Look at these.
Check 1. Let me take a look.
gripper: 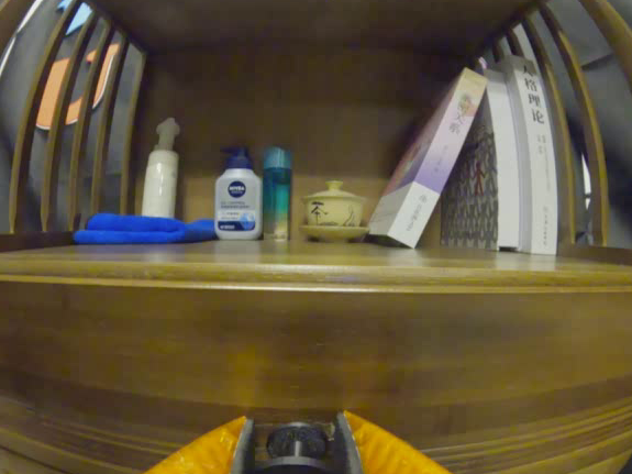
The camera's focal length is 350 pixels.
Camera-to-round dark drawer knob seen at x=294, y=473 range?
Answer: 0.093 m
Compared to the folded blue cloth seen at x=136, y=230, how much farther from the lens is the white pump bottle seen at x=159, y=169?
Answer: 0.096 m
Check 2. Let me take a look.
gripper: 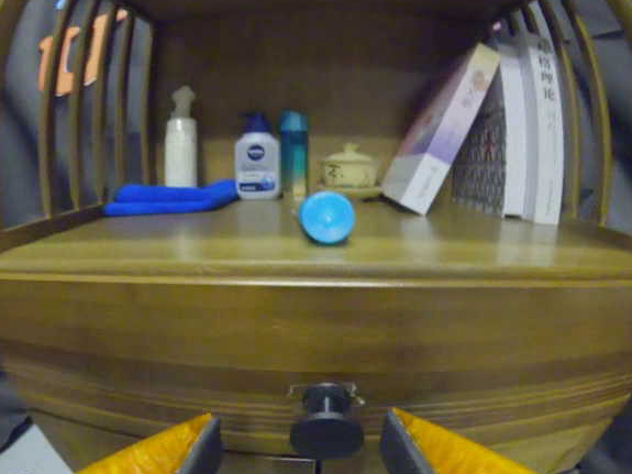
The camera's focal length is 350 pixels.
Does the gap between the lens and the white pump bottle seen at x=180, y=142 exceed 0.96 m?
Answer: no
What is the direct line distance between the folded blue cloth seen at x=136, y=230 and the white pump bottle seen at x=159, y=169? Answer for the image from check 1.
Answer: 0.138 m
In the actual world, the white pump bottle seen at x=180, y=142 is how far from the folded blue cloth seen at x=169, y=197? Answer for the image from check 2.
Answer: 0.127 m
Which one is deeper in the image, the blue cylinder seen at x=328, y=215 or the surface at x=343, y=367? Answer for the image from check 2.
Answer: the blue cylinder seen at x=328, y=215
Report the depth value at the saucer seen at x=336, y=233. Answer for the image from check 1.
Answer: 0.418 m
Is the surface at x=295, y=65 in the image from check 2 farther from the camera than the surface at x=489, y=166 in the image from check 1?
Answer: yes
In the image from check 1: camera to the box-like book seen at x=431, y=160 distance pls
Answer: 0.326 m
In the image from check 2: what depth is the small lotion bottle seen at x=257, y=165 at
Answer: 0.464 m
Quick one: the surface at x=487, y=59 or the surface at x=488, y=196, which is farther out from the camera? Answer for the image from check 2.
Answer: the surface at x=488, y=196
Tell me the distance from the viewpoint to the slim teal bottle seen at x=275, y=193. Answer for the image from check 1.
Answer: 0.475 m
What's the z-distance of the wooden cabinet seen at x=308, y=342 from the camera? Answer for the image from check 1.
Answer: 0.138 m
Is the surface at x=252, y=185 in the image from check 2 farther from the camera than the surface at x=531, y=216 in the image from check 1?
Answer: yes
